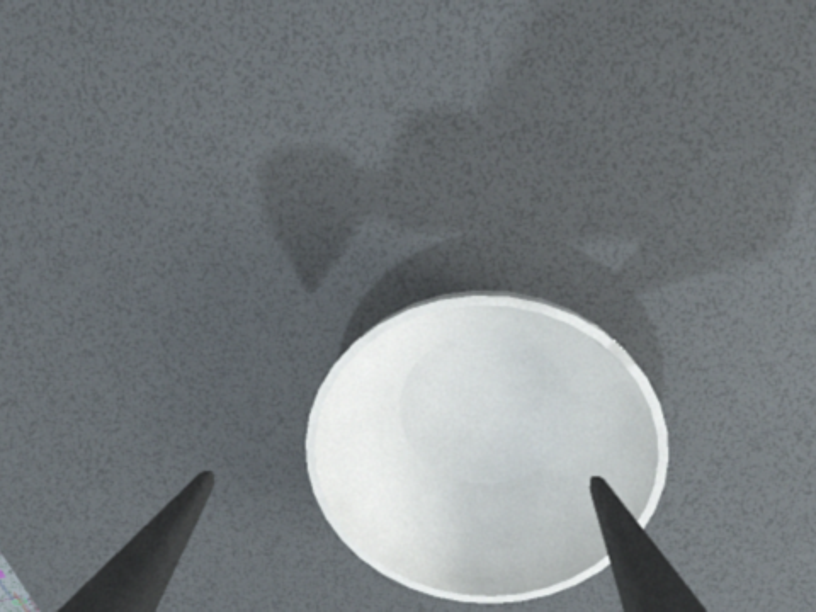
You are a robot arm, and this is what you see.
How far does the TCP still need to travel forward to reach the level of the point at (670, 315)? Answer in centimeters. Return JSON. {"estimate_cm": 8.1}
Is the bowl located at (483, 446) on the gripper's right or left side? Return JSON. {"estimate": "right"}
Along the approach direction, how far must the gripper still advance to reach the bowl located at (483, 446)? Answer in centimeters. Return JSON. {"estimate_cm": 8.1}
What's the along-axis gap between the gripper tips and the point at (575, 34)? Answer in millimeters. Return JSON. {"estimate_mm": 83}
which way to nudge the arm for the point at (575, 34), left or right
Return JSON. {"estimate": "right"}
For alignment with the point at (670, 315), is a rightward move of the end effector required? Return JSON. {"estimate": true}
